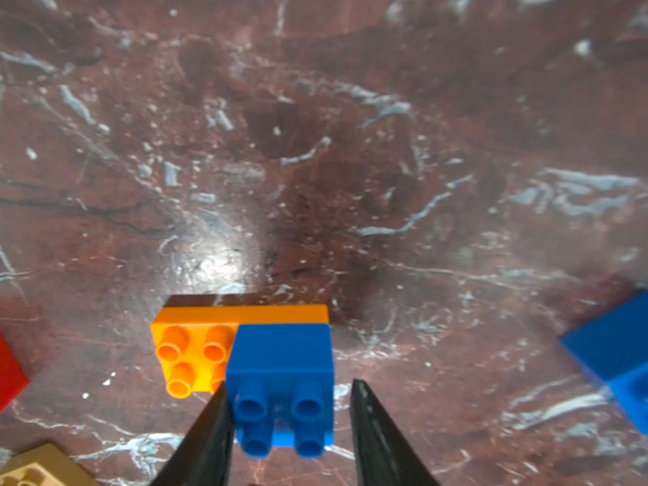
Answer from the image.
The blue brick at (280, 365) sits 8 centimetres from the camera.
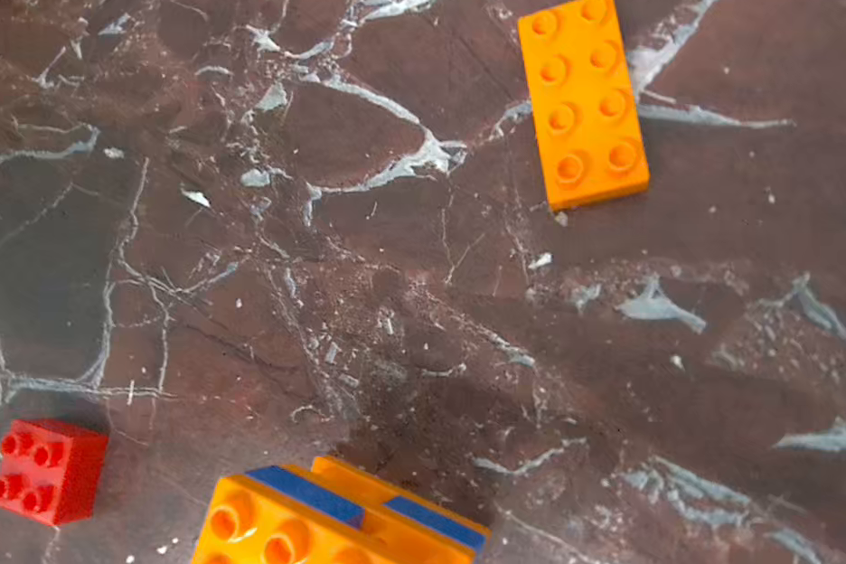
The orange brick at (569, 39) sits 21 centimetres from the camera.
